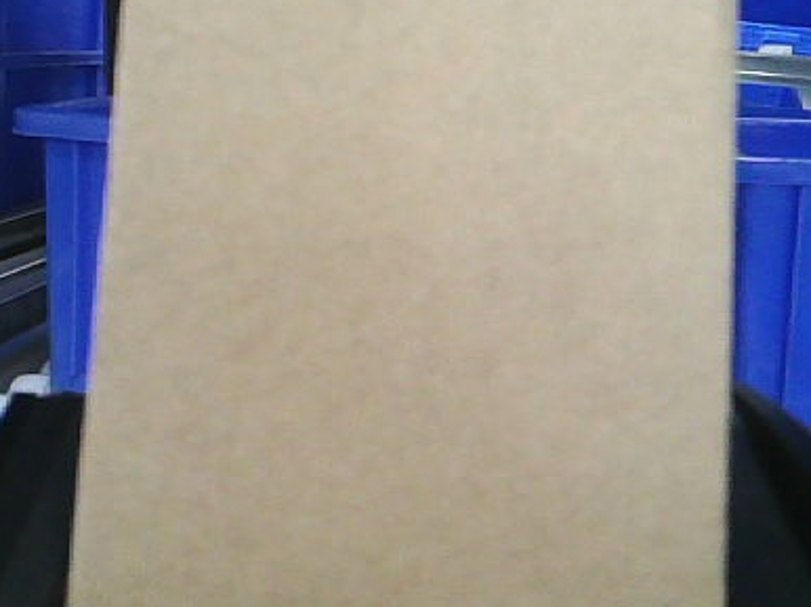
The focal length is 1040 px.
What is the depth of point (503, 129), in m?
0.080
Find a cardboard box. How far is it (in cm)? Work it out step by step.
Pixel: (406, 187)
Opposite edges: (108, 203), (731, 212)
Size in pixels = √((731 - 108)² + (212 - 203)²) = 623 px
True size ≈ 4.8 cm
Depth = focal length · true size / size in pixels = 1040 · 4.8 / 623 = 8.0 cm
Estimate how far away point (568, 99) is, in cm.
8.0
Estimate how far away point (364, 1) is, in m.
0.082
